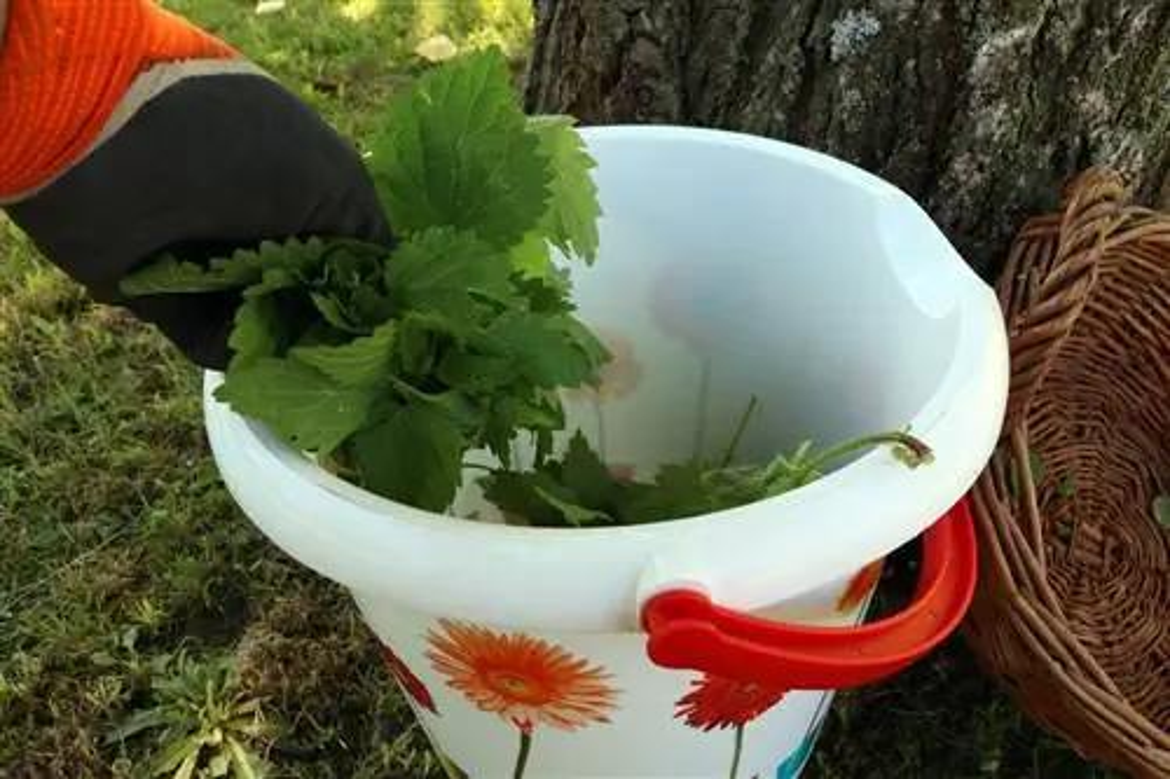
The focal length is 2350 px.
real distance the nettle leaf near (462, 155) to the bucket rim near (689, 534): 181 millimetres.
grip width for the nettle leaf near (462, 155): 60 millimetres.
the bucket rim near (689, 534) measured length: 269 millimetres.
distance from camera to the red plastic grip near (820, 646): 822 millimetres.
